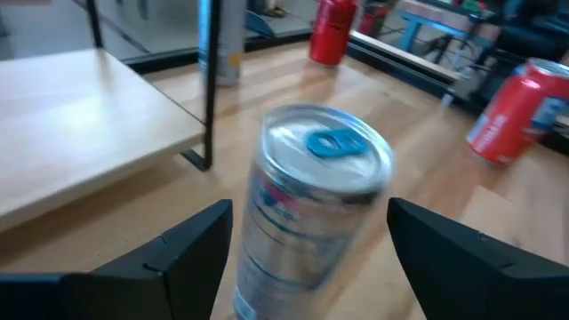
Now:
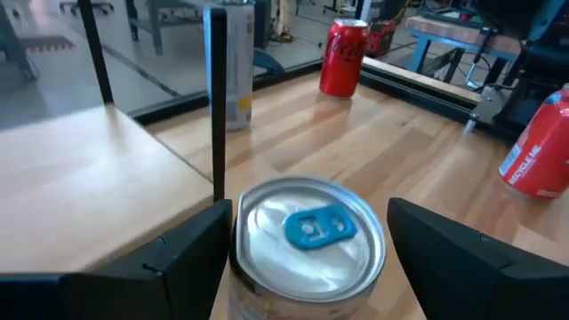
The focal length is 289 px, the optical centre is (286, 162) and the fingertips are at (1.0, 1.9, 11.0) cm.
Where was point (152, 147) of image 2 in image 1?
[145, 90]
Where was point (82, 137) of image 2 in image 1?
[68, 75]
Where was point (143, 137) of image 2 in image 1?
[136, 80]
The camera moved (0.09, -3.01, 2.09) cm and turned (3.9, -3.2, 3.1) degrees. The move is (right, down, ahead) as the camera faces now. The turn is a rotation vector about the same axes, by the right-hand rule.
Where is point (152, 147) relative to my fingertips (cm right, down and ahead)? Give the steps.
Match in image 1: (145, 90)
Lens distortion: small
Corrected for the turn = (145, 90) rotated by (-3.9, 3.2, -3.1) degrees = (163, 119)
Parallax in y = 119 - 147 = -28 px
Pixels from centre = 119 - 162 = -43 px
Depth = (focal length × move down - pixels from centre × move ahead) / parallax = (289 × (-3.01) - (-43) × 2.09) / (-28) = (-869.89 - (-89.87)) / (-28) = -780.02 / (-28) = 27.9 cm
Right of the camera = (x - centre x) × depth / focal length = (152 - 286) × 27.9 / 289 = -12.9 cm
Down from the camera = (y - centre y) × depth / focal length = (147 - 162) × 27.9 / 289 = -1.4 cm
From the fingertips = (right, down, depth) - fingertips = (-12.9, -1.4, 27.9) - (1.0, 1.9, 11.0) = (-13.9, -3.3, 16.9) cm
If I closed now, would that point be between the fingertips? no
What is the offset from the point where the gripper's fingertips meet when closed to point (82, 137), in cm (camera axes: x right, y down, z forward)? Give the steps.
Match in image 1: (68, 75)
Lens distortion: small
Corrected for the turn = (68, 75) rotated by (-3.9, 3.2, -3.1) degrees = (92, 110)
Parallax in y = 110 - 137 = -27 px
Pixels from centre = 110 - 162 = -52 px
Depth = (focal length × move down - pixels from centre × move ahead) / parallax = (289 × (-3.01) - (-52) × 2.09) / (-27) = (-869.89 - (-108.68)) / (-27) = -761.21 / (-27) = 28.2 cm
Right of the camera ≈ -20.2 cm
Down from the camera ≈ -2.5 cm
From the fingertips = (right, down, depth) - fingertips = (-20.2, -2.5, 28.2) - (1.0, 1.9, 11.0) = (-21.2, -4.4, 17.2) cm
If I closed now, would that point be between the fingertips? no
